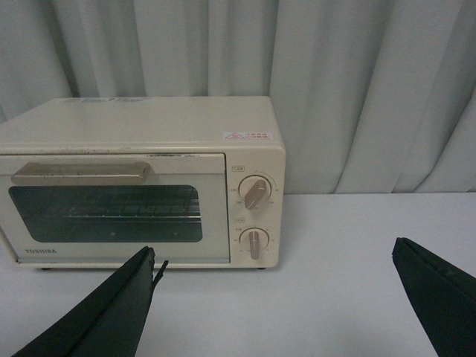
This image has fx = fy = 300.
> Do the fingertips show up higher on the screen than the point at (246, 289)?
Yes.
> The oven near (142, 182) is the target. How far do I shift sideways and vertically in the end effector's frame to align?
Left 10.3 centimetres, then down 7.7 centimetres.
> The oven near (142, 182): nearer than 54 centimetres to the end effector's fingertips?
Yes.
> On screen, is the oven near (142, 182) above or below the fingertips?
Above.
